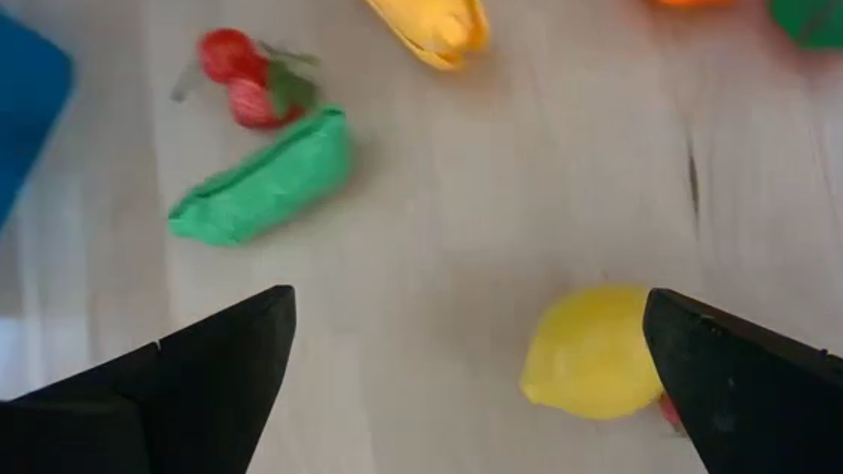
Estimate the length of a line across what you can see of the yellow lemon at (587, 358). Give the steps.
Actual size ≈ 3.9 cm
Opposite edges: (577, 295), (597, 420)
Size in pixels = √((597 − 577)² + (420 − 295)²) = 127 px
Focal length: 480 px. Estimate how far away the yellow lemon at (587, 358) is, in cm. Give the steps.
Depth = focal length × actual size / size in pixels = 480 × 3.9 / 127 = 14.7 cm
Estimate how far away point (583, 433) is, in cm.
17.8
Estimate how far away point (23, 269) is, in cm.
24.6
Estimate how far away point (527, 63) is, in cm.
19.5
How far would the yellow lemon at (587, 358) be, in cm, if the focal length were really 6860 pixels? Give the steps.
Depth = focal length × actual size / size in pixels = 6860 × 3.9 / 127 = 210.7 cm
